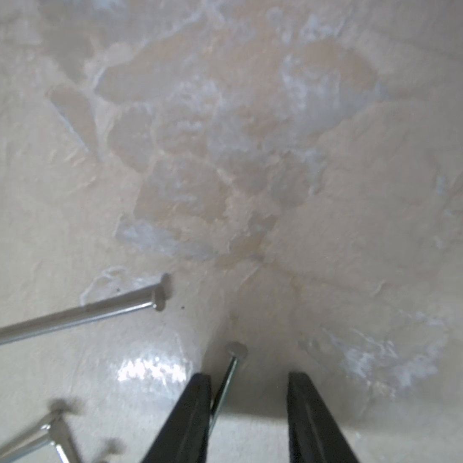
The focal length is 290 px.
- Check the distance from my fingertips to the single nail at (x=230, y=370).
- 0.4in in a straight line.
